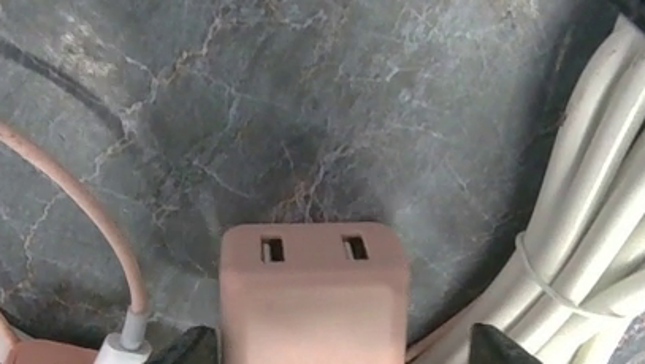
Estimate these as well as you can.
(1) What is the depth value of pixel 40,331 in millimeters? No need to be exact.
Solution: 165 mm
(2) What is the depth value of pixel 129,49 in millimeters? No need to be exact.
Solution: 139 mm
(3) What is the depth value of pixel 411,72 in millimeters? No need to be exact.
Solution: 146 mm
